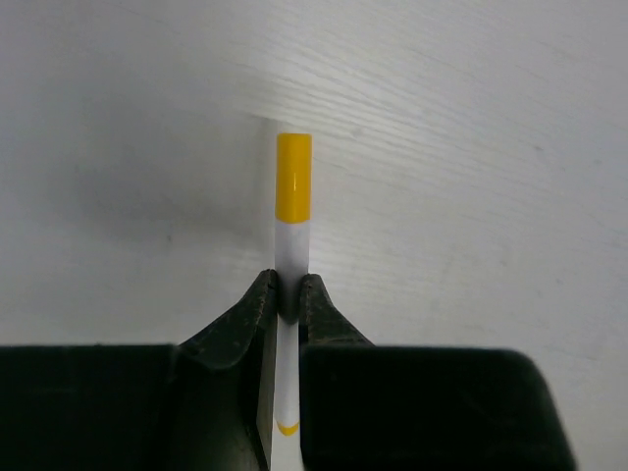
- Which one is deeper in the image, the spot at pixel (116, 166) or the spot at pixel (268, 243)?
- the spot at pixel (268, 243)
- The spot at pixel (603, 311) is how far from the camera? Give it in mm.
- 237 mm
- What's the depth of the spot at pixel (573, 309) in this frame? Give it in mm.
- 231 mm
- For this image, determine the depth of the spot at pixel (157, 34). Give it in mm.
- 137 mm
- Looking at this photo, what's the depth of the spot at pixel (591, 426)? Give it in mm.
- 282 mm
